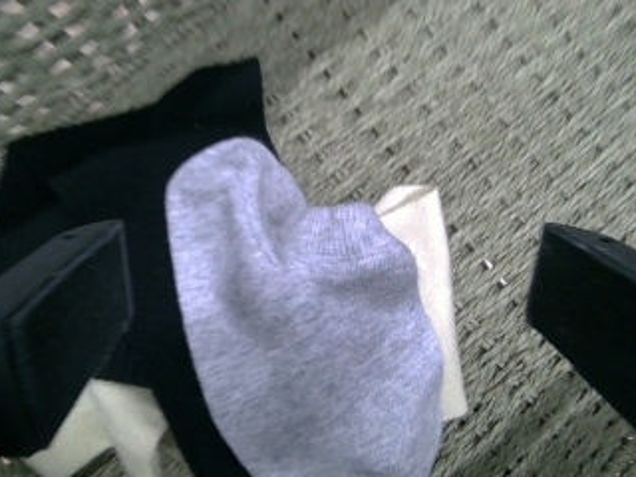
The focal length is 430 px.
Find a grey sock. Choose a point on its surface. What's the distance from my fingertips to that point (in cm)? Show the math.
Where the fingertips would meet: pixel (336, 246), depth ≈ 11.2 cm
Grey sock: pixel (315, 342), depth ≈ 12.1 cm
Forward = object depth − fingertip depth = 12.1 − 11.2 = 0.9 cm
Right of the fingertips ≈ -0.5 cm
Down from the fingertips ≈ 2.7 cm
Total distance = √(forward² + right² + down²) = √(0.9² + (-0.5)² + 2.7²) = 2.9 cm
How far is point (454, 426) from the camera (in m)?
0.172
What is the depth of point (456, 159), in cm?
18.3
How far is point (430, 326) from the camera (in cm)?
13.3
